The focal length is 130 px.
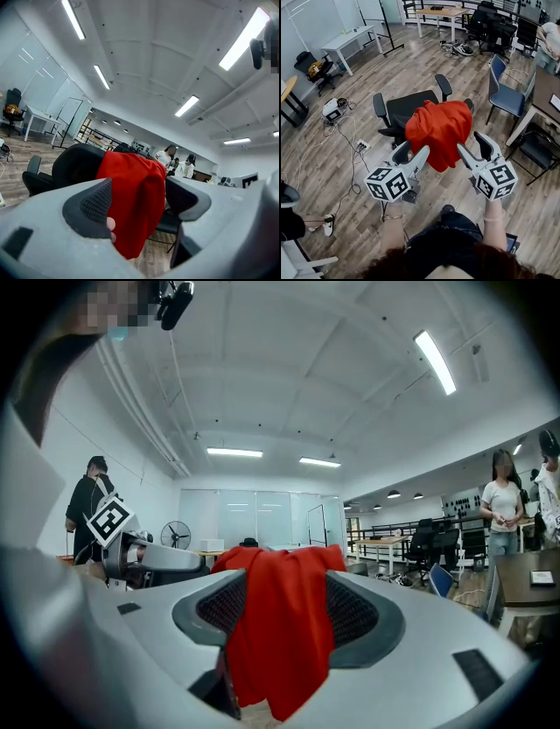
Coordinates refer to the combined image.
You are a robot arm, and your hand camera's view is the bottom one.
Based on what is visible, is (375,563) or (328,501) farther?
(328,501)

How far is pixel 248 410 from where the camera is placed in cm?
255.4

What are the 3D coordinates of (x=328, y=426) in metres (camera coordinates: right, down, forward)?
(1.241, -2.102, 3.120)

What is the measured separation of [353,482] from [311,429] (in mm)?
2439

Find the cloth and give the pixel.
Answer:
(285, 649)

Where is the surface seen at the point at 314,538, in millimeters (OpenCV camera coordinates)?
(923, 953, 3632)

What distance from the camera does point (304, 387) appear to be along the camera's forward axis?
2066mm

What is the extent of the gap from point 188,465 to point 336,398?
4.302 m

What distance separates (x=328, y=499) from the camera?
4692mm

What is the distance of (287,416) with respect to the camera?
2825 mm

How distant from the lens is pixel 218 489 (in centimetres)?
361.0

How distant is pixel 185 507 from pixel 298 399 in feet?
12.943

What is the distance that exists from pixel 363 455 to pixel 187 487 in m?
5.642

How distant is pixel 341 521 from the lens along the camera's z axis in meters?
4.654

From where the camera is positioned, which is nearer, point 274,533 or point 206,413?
point 206,413

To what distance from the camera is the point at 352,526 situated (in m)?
6.638

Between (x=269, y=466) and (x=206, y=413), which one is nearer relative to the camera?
(x=206, y=413)

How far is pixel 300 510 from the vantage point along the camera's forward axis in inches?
167.78
